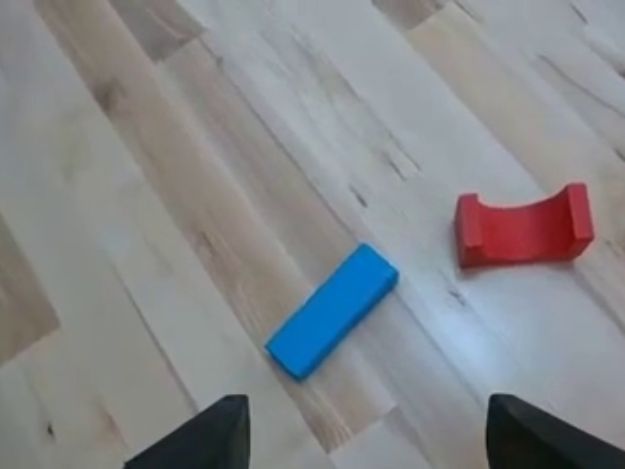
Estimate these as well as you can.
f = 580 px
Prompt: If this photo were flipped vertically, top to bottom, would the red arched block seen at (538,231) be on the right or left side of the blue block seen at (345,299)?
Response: right

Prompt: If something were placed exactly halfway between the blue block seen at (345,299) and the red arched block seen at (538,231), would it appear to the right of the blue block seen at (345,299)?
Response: yes

